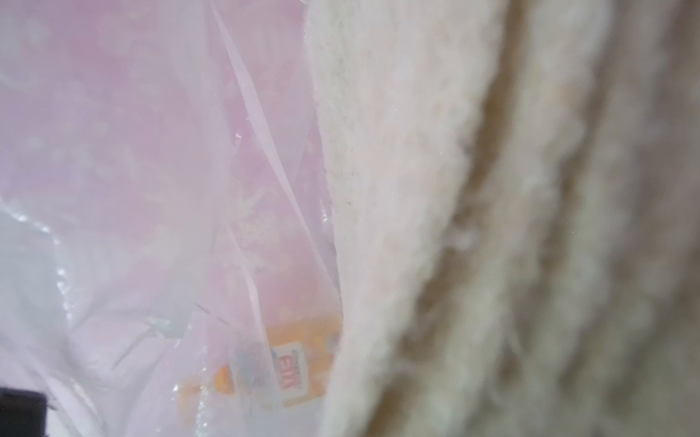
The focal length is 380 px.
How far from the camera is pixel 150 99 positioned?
0.592 metres

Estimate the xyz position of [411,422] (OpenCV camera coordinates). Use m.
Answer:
(0.013, 0.040, 0.076)

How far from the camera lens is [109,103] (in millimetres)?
581

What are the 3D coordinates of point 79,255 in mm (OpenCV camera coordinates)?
(-370, 51, 575)

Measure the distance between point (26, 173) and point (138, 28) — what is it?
0.778 ft

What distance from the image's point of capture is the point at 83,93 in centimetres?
57.5

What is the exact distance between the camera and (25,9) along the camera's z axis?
0.561 metres

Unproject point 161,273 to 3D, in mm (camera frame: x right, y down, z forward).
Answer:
(-272, 77, 593)

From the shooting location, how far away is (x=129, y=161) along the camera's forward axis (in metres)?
0.585

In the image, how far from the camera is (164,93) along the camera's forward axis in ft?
1.956

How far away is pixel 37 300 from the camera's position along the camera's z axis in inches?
22.37

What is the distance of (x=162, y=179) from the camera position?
1.945ft

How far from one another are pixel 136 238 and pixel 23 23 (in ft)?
0.941

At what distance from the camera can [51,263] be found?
570 millimetres
